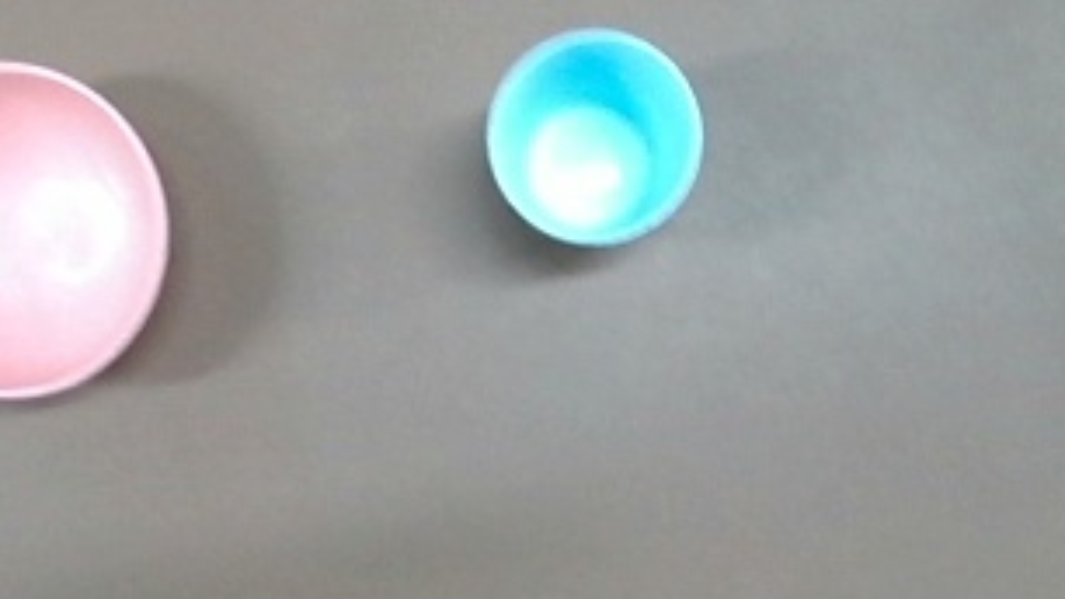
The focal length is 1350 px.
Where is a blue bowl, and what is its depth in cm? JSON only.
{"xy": [593, 120], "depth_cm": 56.1}
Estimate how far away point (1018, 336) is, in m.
0.560
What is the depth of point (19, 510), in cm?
60.8
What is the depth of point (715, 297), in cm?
57.1
